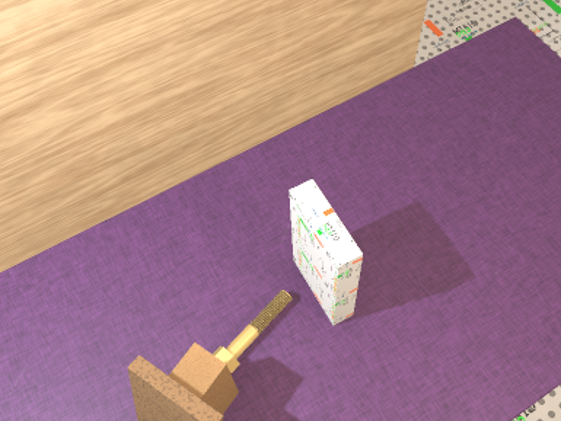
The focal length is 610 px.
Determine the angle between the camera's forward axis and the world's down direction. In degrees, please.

30

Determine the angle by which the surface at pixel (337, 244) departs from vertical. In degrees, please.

90

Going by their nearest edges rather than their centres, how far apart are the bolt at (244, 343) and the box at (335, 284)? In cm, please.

3

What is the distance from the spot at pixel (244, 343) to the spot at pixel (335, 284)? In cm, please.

16

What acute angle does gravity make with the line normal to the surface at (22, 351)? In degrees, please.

0

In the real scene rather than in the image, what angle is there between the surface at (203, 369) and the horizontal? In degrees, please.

0

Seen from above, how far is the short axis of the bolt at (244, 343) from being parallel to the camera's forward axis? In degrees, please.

48

